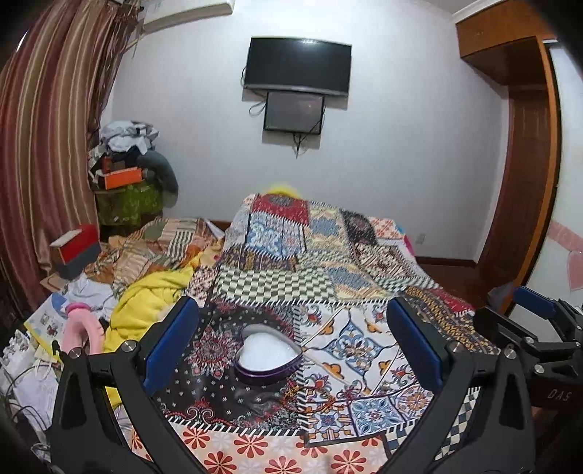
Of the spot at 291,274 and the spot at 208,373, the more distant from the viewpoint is the spot at 291,274.
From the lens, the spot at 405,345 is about 8.4 centimetres away.
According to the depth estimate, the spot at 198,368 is 27.2 centimetres from the camera.
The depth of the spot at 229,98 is 138.1 centimetres.
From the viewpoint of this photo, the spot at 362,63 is 124.7 centimetres away.
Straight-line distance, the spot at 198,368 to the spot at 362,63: 188.6 centimetres.
